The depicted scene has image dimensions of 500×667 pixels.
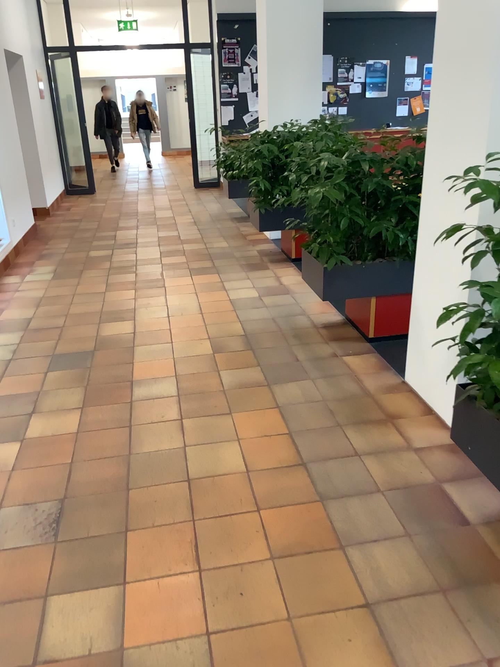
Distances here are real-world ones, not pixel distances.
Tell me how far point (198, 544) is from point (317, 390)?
124 cm

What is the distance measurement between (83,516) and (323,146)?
7.90 ft

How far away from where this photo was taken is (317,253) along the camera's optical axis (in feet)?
10.6

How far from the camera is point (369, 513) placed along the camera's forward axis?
2.10 m

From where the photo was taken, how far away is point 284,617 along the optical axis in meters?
1.69

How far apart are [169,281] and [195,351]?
1472mm

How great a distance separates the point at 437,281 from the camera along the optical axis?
250 cm

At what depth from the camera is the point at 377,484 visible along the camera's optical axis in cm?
225

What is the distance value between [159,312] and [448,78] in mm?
2576

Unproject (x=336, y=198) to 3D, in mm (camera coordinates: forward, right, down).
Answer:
(3086, 484, -713)

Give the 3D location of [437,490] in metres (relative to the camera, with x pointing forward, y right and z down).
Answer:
(2.21, 0.75, 0.65)

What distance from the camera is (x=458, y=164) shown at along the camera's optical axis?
231 centimetres

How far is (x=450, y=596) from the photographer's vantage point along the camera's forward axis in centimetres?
175

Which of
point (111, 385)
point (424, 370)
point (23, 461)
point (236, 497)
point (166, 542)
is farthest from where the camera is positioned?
point (111, 385)

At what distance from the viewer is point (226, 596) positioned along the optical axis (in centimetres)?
177

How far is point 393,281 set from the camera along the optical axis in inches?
132

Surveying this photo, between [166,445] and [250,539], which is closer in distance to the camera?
[250,539]

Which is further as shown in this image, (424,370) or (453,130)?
(424,370)

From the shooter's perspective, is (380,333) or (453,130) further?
(380,333)

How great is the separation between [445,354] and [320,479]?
2.81 feet

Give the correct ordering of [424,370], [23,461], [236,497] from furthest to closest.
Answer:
[424,370]
[23,461]
[236,497]

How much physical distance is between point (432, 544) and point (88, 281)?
12.4 ft

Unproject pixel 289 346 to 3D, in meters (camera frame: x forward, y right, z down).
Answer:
(3.56, 0.26, 0.13)
